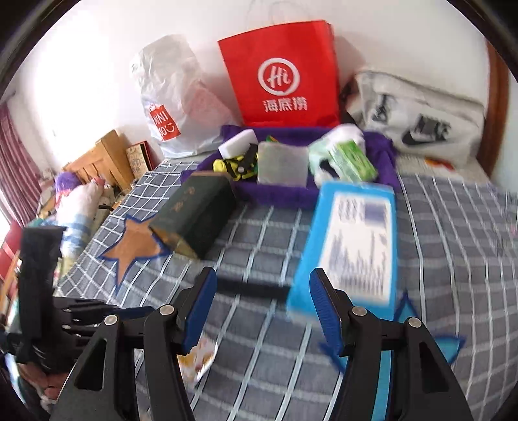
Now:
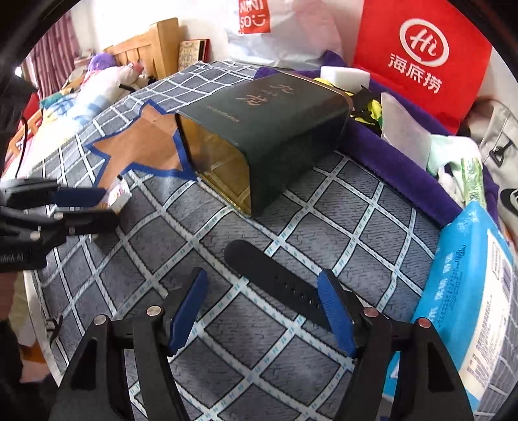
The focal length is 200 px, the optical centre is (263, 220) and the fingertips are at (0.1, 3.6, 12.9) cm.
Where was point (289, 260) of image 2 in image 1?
[224, 271]
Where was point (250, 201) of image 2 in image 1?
[195, 253]
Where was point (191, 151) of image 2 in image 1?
[163, 241]
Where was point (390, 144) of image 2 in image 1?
[263, 184]
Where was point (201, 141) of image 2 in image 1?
[167, 234]
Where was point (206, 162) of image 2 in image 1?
[174, 242]
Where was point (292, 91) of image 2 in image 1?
[194, 192]
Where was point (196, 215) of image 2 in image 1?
[177, 269]
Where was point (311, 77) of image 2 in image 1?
[210, 163]
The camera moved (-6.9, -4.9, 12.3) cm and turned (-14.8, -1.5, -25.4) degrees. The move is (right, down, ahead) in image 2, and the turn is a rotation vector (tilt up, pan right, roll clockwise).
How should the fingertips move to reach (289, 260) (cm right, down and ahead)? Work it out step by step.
In image 1: (224, 271)
Lens distortion: too large to triangulate
Depth ≈ 12.7 cm
Right of the camera = (x − centre x) × depth / focal length = (289 − 263) × 12.7 / 200 = 1.7 cm
Down from the camera = (y − centre y) × depth / focal length = (260 − 220) × 12.7 / 200 = 2.5 cm
Offset = (right, down, depth) − fingertips = (1.7, 2.5, 12.7) − (0.1, 3.6, 12.9) = (1.6, -1.1, -0.2) cm
Would the fingertips close on that exact spot? maybe
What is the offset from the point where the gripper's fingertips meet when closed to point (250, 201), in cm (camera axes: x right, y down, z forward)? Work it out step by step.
In image 1: (195, 253)
Lens distortion: too large to triangulate
Depth ≈ 12.2 cm
Right of the camera = (x − centre x) × depth / focal length = (250 − 263) × 12.2 / 200 = -0.8 cm
Down from the camera = (y − centre y) × depth / focal length = (201 − 220) × 12.2 / 200 = -1.2 cm
Offset = (right, down, depth) − fingertips = (-0.8, -1.2, 12.2) − (0.1, 3.6, 12.9) = (-0.9, -4.8, -0.7) cm
Would the fingertips close on that exact spot? no
